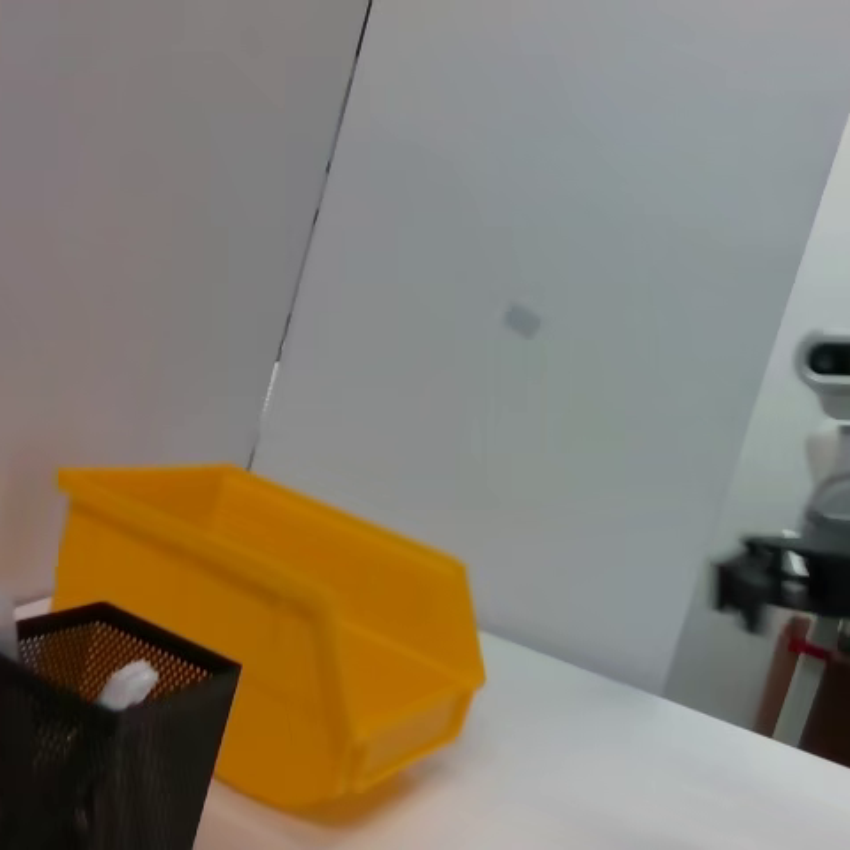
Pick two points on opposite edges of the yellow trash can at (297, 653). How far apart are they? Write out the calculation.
Real span ≈ 23.6 cm
Edge pixels: (61, 554), (461, 723)
Span in the image = sqrt((461 - 61)^2 + (723 - 554)^2) = 434 px
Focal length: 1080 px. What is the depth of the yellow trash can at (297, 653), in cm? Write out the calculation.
Depth = focal length * real span / span in the image = 1080 * 23.6 / 434 = 58.7 cm
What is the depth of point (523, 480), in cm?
92.6
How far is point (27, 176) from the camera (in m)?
0.60
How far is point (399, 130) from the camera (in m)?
0.93
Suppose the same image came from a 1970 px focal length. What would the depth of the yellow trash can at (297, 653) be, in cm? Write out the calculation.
Depth = focal length * real span / span in the image = 1970 * 23.6 / 434 = 107.1 cm
